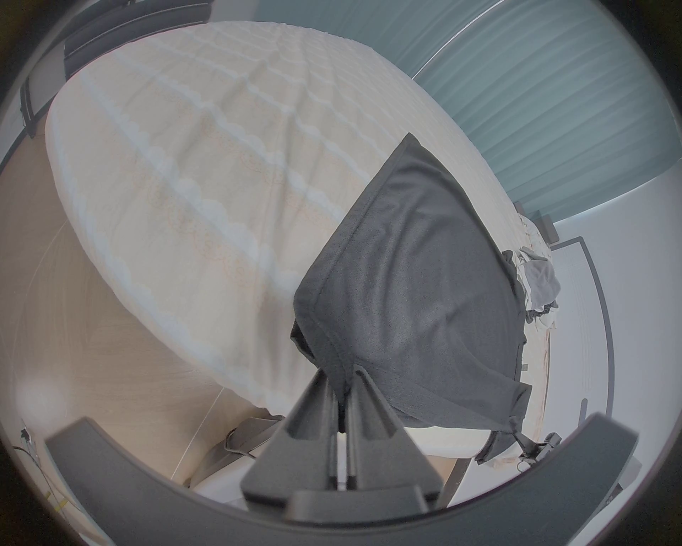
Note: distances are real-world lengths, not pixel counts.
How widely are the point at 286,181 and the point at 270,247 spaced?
0.065 m

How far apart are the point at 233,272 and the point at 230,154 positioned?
10.5cm

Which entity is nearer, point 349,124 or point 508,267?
point 349,124

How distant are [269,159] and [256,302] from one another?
0.126 m

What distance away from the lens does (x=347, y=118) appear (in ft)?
0.724

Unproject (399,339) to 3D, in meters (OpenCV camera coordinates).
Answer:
(0.051, 0.056, 0.150)

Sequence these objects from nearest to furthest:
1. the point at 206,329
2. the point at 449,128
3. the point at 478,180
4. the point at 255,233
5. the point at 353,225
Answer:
the point at 206,329 → the point at 255,233 → the point at 353,225 → the point at 478,180 → the point at 449,128

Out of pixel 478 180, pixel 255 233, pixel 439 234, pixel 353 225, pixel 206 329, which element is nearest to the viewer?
pixel 206 329

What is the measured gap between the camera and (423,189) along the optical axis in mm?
235

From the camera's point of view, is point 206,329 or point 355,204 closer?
point 206,329

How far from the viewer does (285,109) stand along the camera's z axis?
0.169 m

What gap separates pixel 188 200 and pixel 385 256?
0.549 ft

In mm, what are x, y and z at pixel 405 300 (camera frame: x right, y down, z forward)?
(61, 25, 165)

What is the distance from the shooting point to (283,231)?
13.5 cm

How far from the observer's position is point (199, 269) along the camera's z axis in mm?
102

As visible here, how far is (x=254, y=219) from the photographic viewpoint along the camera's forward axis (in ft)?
0.416

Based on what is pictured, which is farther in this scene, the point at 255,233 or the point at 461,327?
the point at 461,327

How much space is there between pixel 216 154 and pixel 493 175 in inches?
54.15

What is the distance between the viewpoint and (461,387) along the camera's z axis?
179 millimetres

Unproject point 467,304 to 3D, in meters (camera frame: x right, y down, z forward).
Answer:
(0.174, 0.042, 0.221)

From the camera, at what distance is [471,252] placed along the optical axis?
27.1 centimetres

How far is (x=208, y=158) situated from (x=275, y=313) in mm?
139

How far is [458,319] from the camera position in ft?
0.661
